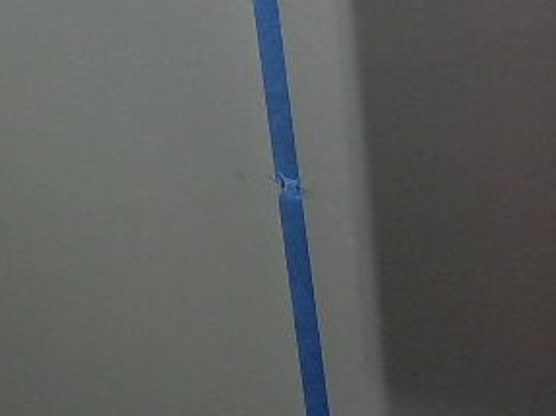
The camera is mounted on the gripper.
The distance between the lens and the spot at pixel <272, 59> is 0.374 metres.
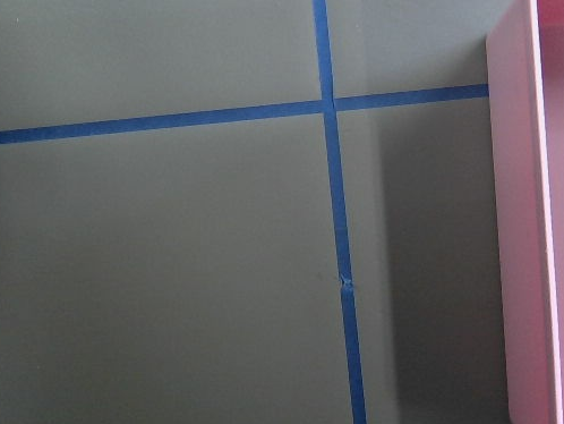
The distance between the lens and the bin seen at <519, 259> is 0.344 metres.
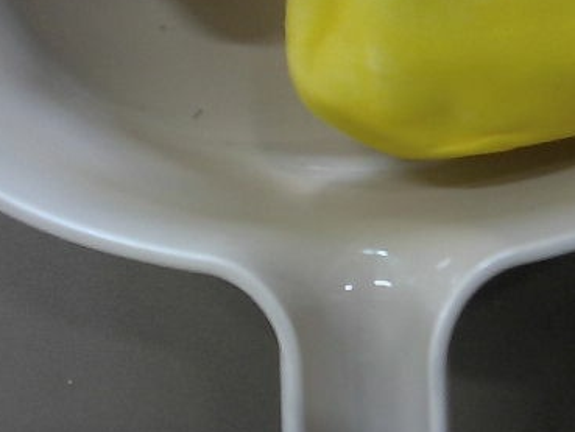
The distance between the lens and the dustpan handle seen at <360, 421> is 0.135 metres.
